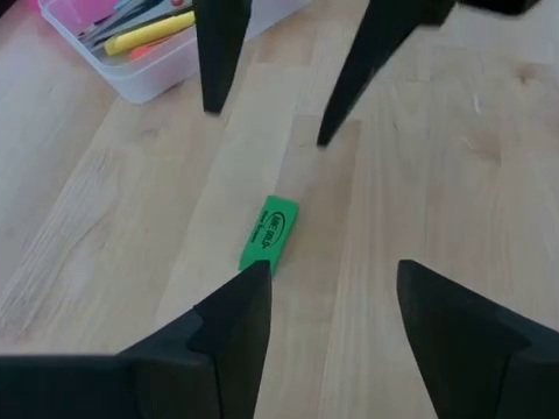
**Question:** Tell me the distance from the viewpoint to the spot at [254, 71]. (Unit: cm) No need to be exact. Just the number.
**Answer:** 30

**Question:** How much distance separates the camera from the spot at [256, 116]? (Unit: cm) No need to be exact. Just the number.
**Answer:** 27

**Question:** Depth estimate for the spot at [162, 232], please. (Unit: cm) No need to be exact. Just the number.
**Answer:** 23

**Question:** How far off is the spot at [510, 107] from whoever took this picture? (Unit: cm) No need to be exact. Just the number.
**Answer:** 26

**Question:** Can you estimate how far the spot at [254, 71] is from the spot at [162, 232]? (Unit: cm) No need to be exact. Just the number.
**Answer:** 15

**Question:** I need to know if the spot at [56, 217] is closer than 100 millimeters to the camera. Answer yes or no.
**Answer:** No.

